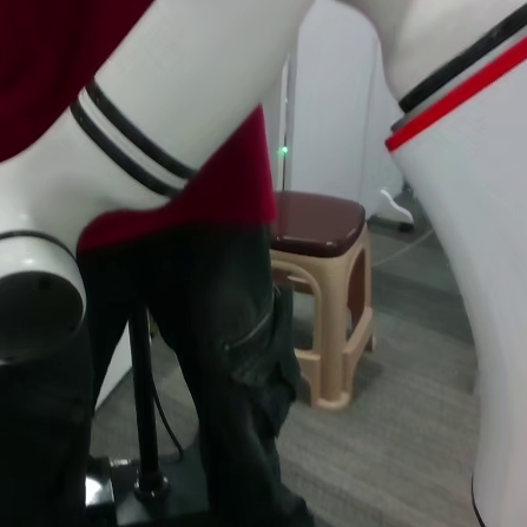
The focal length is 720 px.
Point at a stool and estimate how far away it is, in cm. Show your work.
Position in the image: (320, 296)
Edge pixels: (318, 195), (326, 408)
Span in the image = √((326 − 318)² + (408 − 195)²) = 213 px
Real span ≈ 55.0 cm
Distance from the camera = focal length × real span ÷ span in the image = 720 × 55.0 ÷ 213 = 185.9 cm
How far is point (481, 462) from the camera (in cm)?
37.2
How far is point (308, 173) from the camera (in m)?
2.229
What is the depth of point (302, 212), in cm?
181.6
